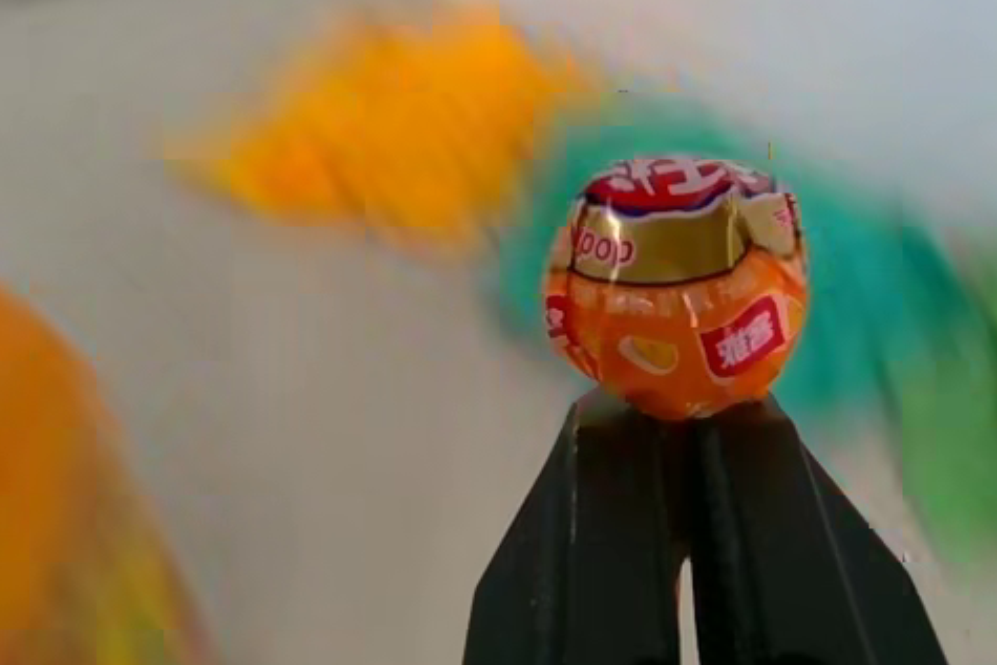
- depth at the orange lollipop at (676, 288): 7 cm
